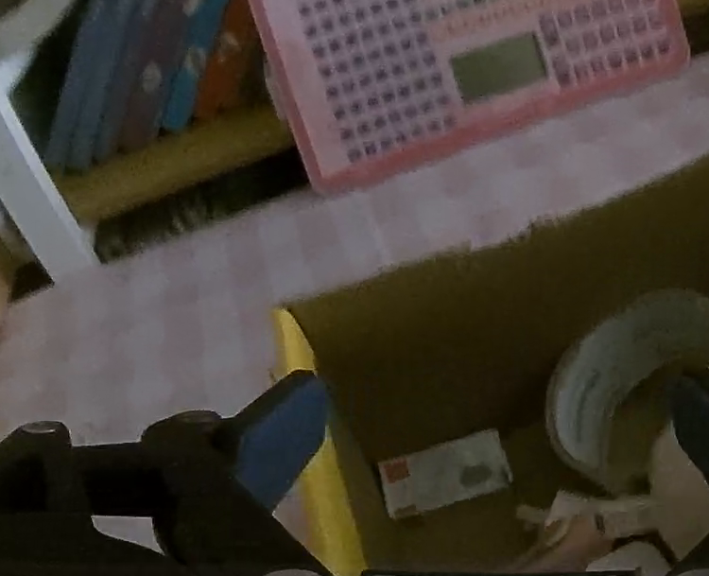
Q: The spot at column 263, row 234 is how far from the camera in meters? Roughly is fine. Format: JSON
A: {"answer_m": 0.51}
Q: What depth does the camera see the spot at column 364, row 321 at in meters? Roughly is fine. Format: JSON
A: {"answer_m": 0.26}
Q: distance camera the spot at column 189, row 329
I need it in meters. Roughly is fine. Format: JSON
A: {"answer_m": 0.45}
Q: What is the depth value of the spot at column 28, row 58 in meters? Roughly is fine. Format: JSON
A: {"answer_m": 0.52}
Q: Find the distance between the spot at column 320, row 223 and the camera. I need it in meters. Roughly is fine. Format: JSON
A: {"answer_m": 0.49}
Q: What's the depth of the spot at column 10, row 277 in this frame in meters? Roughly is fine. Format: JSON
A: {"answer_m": 0.57}
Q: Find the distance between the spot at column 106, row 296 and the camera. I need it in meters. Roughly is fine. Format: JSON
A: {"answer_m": 0.51}
